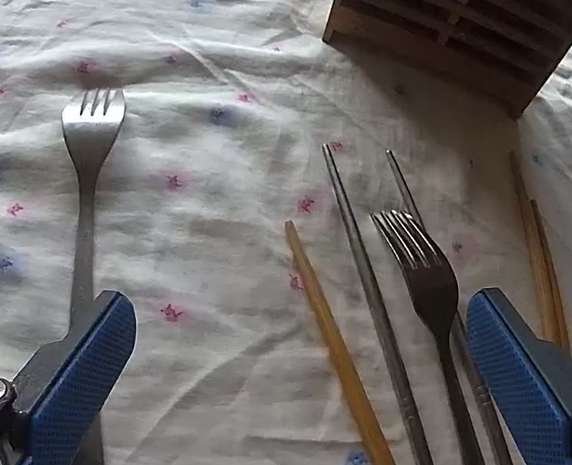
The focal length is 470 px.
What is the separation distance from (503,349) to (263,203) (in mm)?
127

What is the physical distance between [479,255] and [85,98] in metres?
0.20

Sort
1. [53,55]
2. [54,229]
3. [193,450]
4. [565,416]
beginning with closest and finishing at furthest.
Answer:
[565,416]
[193,450]
[54,229]
[53,55]

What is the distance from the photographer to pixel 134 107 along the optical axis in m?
0.21

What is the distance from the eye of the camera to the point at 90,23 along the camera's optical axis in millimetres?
237

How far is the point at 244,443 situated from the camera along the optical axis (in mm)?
151

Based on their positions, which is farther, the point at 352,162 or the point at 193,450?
the point at 352,162

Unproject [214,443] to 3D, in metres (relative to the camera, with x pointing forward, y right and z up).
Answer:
(0.149, -0.024, -0.072)

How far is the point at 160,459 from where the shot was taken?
14.3 centimetres

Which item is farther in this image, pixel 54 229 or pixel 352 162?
pixel 352 162

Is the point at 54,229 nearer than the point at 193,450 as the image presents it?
No

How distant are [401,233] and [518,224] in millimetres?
75

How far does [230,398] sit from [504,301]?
0.322 ft

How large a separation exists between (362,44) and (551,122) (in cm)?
14.5

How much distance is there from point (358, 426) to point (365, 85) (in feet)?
0.60

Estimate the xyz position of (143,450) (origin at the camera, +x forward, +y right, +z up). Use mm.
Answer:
(143, -47, -74)

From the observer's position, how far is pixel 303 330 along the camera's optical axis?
0.582 feet

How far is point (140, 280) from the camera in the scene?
17.2 centimetres

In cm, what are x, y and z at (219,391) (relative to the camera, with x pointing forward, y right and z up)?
(15.9, -2.3, -5.6)

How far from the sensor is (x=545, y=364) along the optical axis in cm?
8.2

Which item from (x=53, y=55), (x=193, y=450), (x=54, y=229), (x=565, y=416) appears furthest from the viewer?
(x=53, y=55)

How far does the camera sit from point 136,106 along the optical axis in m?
0.21

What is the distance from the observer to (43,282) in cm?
16.2
